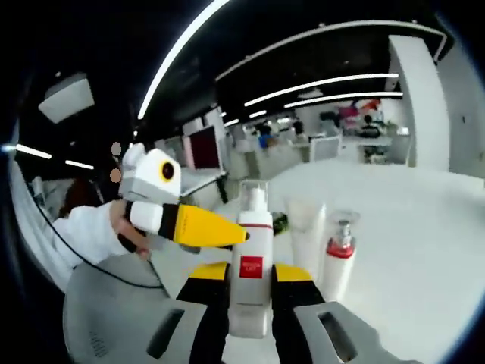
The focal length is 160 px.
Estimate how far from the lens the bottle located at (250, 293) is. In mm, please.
88 mm
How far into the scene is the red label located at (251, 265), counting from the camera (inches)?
4 in
